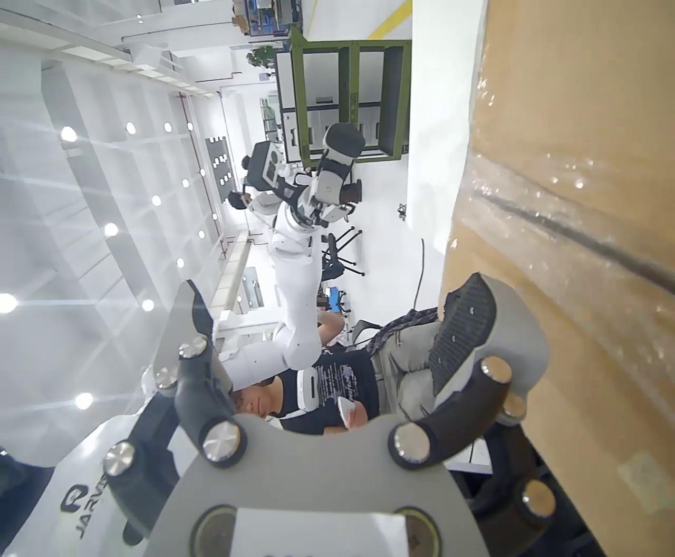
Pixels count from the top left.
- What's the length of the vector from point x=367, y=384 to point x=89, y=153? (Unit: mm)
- Roughly 5744 millimetres.
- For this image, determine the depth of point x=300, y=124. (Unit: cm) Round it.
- The camera is 161 centimetres from point x=300, y=124.
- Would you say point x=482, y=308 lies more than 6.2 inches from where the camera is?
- nope
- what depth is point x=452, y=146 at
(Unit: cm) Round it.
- Roughly 42 centimetres from the viewpoint.
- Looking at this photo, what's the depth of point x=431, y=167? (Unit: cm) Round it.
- Roughly 48 centimetres.
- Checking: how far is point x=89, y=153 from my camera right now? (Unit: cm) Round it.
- About 402 centimetres from the camera.
